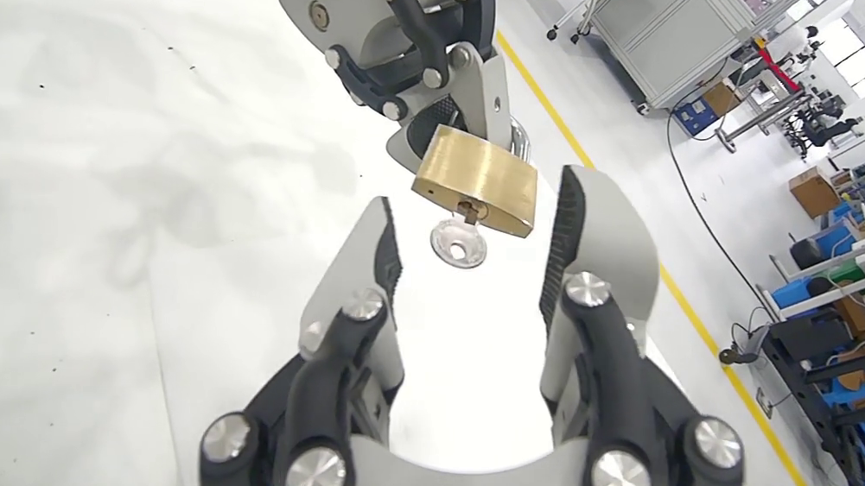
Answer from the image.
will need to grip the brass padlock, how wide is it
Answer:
Around 3.1cm, I'd say.
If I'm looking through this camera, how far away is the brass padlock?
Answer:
I'd estimate 14.7cm.
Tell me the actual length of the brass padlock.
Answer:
Somewhere around 4.6cm.
